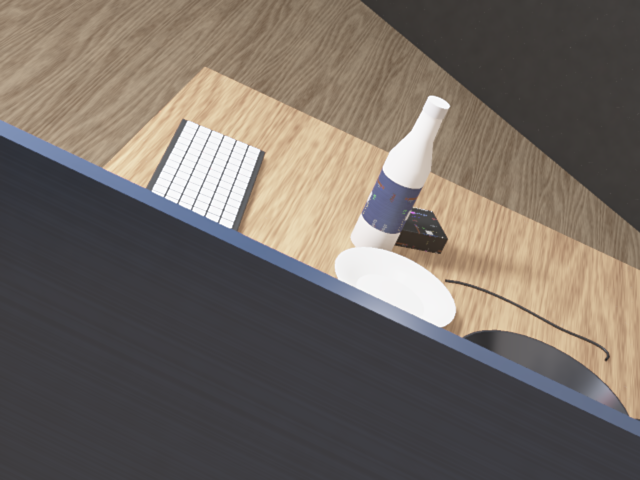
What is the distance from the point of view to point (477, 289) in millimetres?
1740

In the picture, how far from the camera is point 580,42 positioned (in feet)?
13.848

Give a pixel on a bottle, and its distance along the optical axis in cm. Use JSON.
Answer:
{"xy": [400, 182], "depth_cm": 165.2}

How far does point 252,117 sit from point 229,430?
1016 millimetres

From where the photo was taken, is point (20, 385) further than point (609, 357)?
No

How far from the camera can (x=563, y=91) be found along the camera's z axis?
428.5 centimetres

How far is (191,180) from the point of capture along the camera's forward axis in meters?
1.657

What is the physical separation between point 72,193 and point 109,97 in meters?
2.623

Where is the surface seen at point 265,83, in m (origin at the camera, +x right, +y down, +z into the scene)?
(-0.172, -0.495, 3.958)

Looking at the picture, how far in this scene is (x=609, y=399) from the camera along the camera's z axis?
1.553 m

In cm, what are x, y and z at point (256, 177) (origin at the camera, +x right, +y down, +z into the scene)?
(-8.8, -8.7, 174.3)

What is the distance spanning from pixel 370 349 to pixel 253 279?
9.9cm

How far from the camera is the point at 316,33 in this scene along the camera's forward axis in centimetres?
449.4

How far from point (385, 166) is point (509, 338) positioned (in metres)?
0.282

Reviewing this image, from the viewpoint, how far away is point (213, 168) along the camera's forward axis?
1708mm

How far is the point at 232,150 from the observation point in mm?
1780

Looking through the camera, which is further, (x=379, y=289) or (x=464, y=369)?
(x=379, y=289)

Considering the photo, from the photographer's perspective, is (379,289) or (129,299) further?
(379,289)
